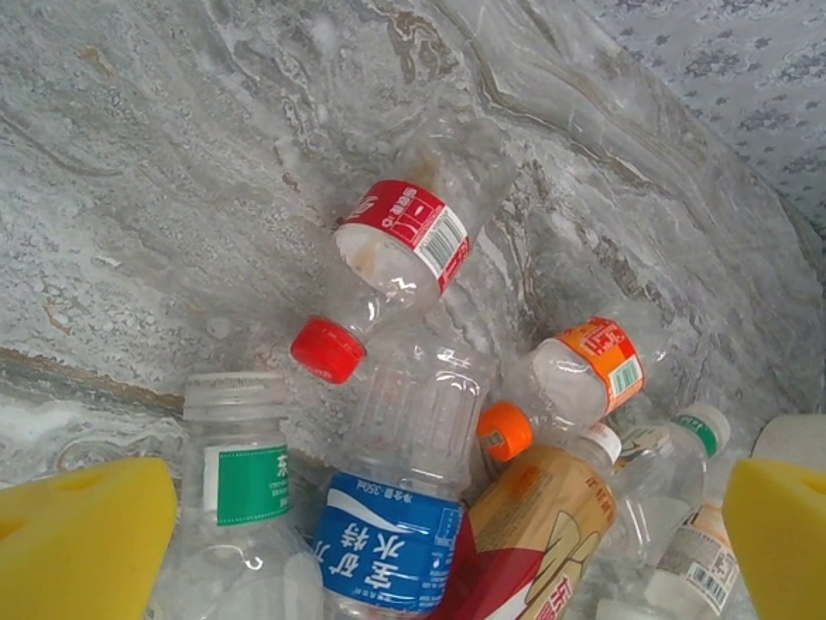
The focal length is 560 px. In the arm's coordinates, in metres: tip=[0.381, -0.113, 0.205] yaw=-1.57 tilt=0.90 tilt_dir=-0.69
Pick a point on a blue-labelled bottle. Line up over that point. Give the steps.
Blue-labelled bottle: pixel (391, 520)
Going straight down, the gripper lands at: (195, 435)
Offset right in the image ≈ 0.076 m
Offset up in the image ≈ -0.036 m
Image right, in the arm's axes = (cos(yaw), sin(yaw)) = (cos(-1.57), sin(-1.57)) = (0.001, -1.000)
Image up, in the arm's axes = (-sin(yaw), cos(yaw)) = (1.000, 0.001)
Move = offset right · image right + offset up · image up = 0.076 · (0.001, -1.000) + (-0.036) · (1.000, 0.001) = (-0.036, -0.076) m
New position = tip + move = (0.381, -0.113) + (-0.036, -0.076) = (0.345, -0.189) m
Distance to move = √((-0.036)² + (-0.076)²) = 0.084 m
Lined up before the move (within 0.02 m)? 0.084 ≥ 0.02, so no
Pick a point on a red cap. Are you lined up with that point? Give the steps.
Red cap: pixel (325, 348)
Going straight down, the gripper lands at: (195, 435)
Offset right in the image ≈ 0.049 m
Offset up in the image ≈ 0.036 m
Image right, in the arm's axes = (cos(yaw), sin(yaw)) = (cos(-1.57), sin(-1.57)) = (0.001, -1.000)
Image up, in the arm's axes = (-sin(yaw), cos(yaw)) = (1.000, 0.001)
Move = offset right · image right + offset up · image up = 0.049 · (0.001, -1.000) + 0.036 · (1.000, 0.001) = (0.036, -0.049) m
New position = tip + move = (0.381, -0.113) + (0.036, -0.049) = (0.417, -0.162) m
Distance to move = √(0.036² + (-0.049)²) = 0.061 m
Lined up (within 0.02 m)? 0.061 ≥ 0.02, so no
